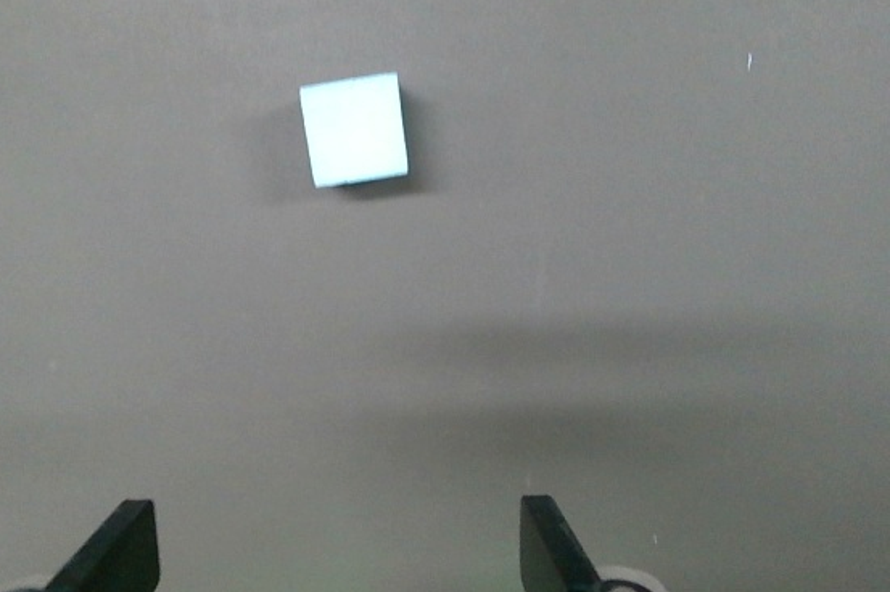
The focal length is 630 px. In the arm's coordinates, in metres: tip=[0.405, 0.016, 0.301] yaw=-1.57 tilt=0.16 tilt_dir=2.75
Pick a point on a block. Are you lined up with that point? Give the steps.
Block: at (351, 115)
Where the gripper would land: (390, 290)
Offset right in the image ~ -0.020 m
Offset up in the image ~ 0.123 m
Image right, in the arm's axes = (cos(yaw), sin(yaw)) = (cos(-1.57), sin(-1.57)) = (0.001, -1.000)
Image up, in the arm's axes = (-sin(yaw), cos(yaw)) = (1.000, 0.001)
Move = offset right * image right + offset up * image up = -0.020 * (0.001, -1.000) + 0.123 * (1.000, 0.001) = (0.123, 0.020) m
Target = tip + move = (0.405, 0.016) + (0.123, 0.020) = (0.528, 0.036) m
Distance to move = sqrt(0.123**2 + 0.020**2) = 0.125 m
Lined up (within 0.02 m)? 0.125 >= 0.02, so no
